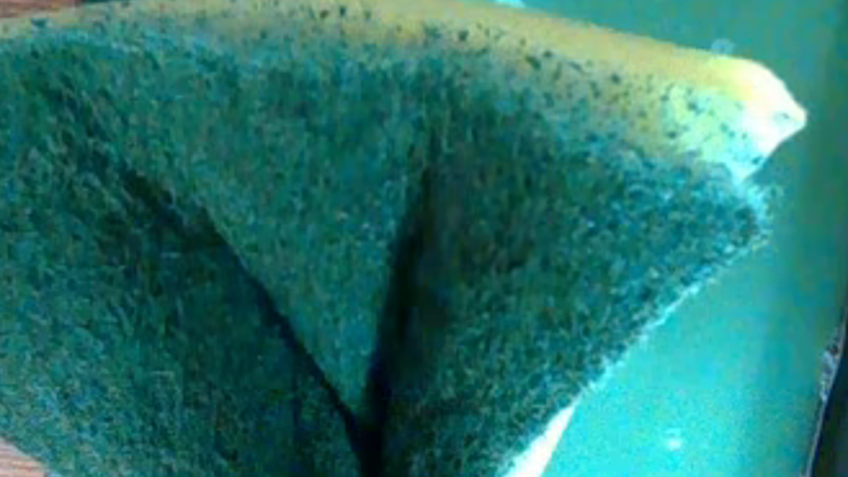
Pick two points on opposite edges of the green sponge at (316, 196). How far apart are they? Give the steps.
Physical size ≈ 4.9 cm
Edges: (87, 7), (568, 405)
Apparent size = sqrt((568 - 87)^2 + (405 - 7)^2) = 624 px
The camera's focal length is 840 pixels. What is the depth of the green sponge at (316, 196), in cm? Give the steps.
Distance = focal length * physical size / apparent size = 840 * 4.9 / 624 = 6.6 cm
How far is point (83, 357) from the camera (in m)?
0.070
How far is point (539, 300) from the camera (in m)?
0.065
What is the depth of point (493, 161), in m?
0.064
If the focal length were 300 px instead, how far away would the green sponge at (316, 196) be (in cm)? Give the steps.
Distance = focal length * physical size / apparent size = 300 * 4.9 / 624 = 2.4 cm
